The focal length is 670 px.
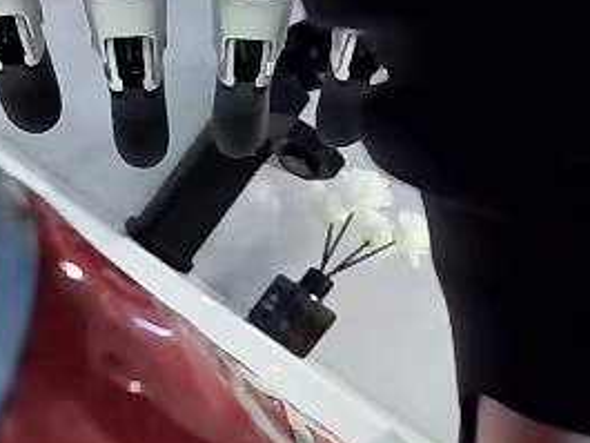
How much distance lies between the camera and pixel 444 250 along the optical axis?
60 mm

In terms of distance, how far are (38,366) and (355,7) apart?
0.035 meters

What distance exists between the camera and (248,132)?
168 millimetres

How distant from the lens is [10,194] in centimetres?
5.0

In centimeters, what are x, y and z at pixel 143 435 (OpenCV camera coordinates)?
(-1.1, 1.6, 4.9)

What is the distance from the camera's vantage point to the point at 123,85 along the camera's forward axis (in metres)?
0.171

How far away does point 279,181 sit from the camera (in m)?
0.593

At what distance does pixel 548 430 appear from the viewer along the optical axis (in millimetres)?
56

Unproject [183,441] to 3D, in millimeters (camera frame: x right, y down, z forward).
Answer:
(-9, 17, 51)

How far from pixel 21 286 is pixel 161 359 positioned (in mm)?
13

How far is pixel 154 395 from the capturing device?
0.168 ft

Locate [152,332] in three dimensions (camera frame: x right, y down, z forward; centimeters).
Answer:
(-1.2, 0.9, 5.6)

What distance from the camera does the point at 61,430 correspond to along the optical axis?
0.045m

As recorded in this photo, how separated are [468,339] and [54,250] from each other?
3.6cm

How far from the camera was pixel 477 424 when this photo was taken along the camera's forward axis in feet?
0.203
